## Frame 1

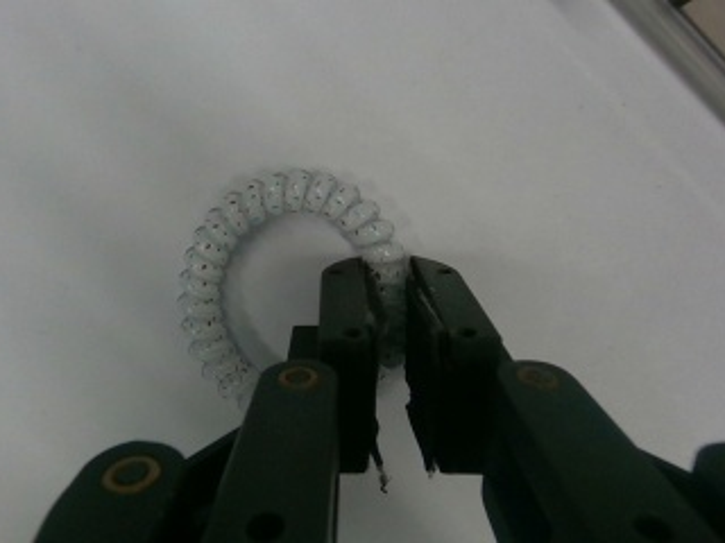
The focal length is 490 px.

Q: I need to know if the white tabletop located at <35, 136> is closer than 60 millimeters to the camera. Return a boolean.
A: False
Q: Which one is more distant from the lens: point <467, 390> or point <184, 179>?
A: That would be point <184, 179>.
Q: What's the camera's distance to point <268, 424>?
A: 60 millimeters, roughly.
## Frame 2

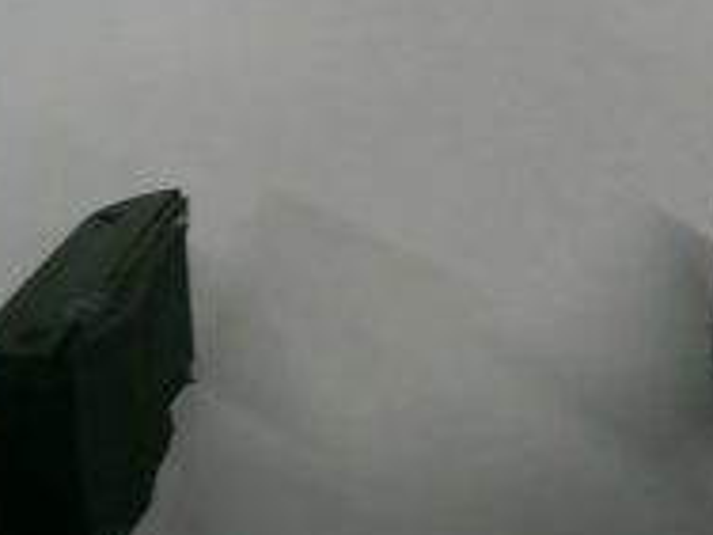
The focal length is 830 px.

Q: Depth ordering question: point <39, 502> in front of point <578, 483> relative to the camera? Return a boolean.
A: True
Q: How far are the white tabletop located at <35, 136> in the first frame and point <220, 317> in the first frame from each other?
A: Estimated: 57 millimeters.
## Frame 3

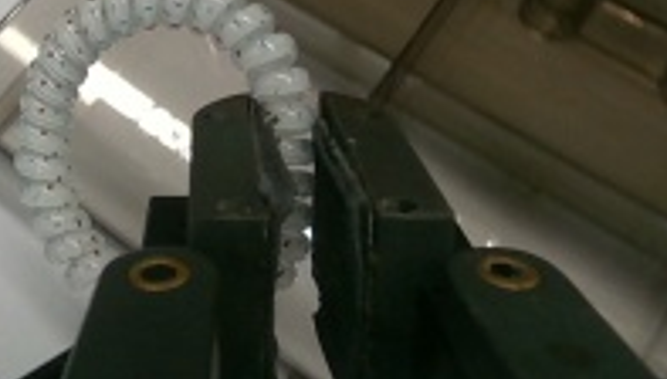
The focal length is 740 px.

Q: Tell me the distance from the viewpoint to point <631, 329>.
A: 164 millimeters or so.
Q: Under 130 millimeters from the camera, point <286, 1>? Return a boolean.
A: False
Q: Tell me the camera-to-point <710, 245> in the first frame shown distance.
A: That's 110 millimeters.
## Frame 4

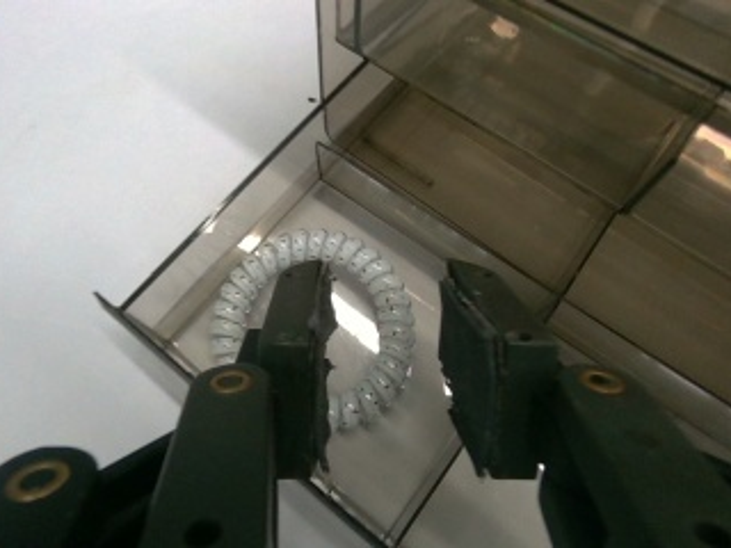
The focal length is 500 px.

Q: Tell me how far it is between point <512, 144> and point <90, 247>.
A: 117 millimeters or so.
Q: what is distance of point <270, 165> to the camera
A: Looks like 124 millimeters.
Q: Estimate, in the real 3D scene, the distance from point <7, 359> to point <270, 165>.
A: I get 86 millimeters.
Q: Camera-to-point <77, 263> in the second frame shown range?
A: Its depth is about 79 millimeters.
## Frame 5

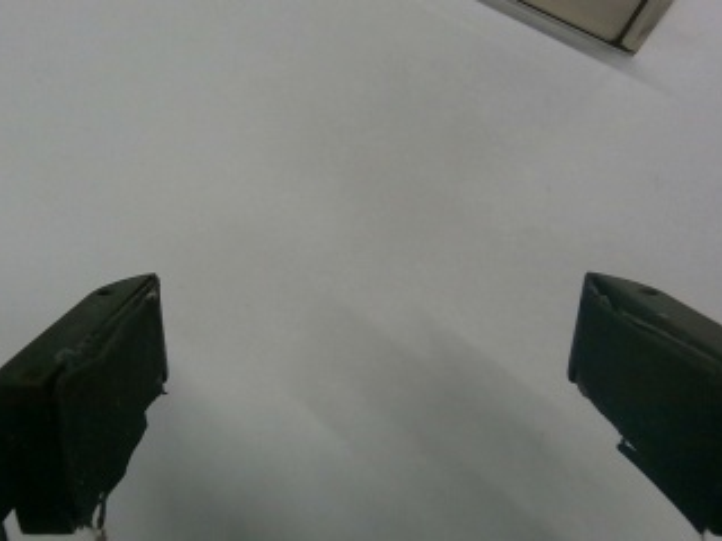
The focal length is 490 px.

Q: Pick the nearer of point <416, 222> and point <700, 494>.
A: Should be point <700, 494>.
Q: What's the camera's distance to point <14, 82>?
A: I'd say 168 millimeters.
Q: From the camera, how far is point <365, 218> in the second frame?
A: Estimated at 120 millimeters.
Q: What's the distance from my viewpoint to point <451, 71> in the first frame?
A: Roughly 104 millimeters.
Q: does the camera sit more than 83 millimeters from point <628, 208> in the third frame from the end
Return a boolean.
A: True
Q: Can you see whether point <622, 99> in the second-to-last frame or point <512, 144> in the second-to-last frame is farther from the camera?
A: Point <512, 144> in the second-to-last frame lies farther out.
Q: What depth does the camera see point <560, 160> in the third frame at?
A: It's 176 millimeters away.
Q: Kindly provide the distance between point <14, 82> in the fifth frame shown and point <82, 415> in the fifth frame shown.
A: 163 millimeters
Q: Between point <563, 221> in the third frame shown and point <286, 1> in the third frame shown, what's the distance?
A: About 84 millimeters apart.
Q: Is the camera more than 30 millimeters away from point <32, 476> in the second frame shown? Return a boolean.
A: True
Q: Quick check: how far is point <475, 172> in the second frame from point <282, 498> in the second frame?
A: 54 millimeters
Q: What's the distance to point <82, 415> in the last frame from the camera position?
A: Estimated at 64 millimeters.
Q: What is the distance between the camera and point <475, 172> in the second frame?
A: 119 millimeters from the camera.
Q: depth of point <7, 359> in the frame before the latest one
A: Looks like 124 millimeters.
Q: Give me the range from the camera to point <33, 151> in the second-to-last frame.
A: About 151 millimeters.
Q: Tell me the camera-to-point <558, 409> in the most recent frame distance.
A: 132 millimeters, roughly.
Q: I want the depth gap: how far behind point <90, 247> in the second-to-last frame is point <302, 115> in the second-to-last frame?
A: Looks like 24 millimeters.
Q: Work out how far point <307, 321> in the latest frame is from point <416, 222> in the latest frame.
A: Close to 45 millimeters.
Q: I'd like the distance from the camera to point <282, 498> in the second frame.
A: That's 119 millimeters.
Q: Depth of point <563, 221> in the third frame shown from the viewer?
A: That's 171 millimeters.
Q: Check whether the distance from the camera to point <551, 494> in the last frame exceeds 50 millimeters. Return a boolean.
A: True
